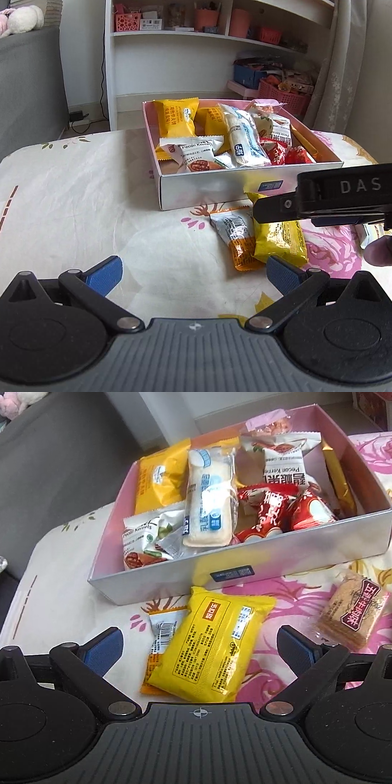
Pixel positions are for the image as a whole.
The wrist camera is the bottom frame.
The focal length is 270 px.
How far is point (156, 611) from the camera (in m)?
0.230
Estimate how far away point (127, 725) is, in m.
0.051
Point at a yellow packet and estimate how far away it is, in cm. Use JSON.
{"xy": [214, 647], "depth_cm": 16.3}
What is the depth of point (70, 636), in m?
0.256
